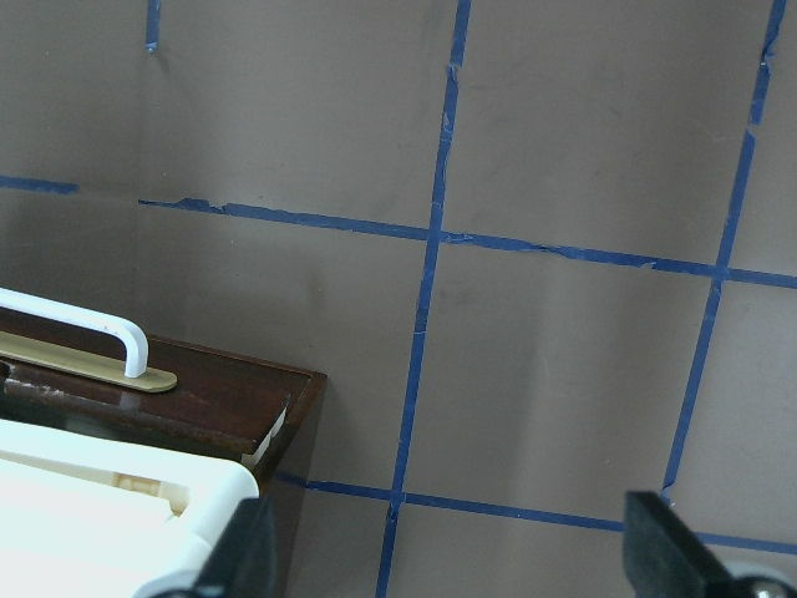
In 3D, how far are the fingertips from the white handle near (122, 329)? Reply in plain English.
Right now, the white handle near (122, 329) is 0.253 m from the gripper tips.
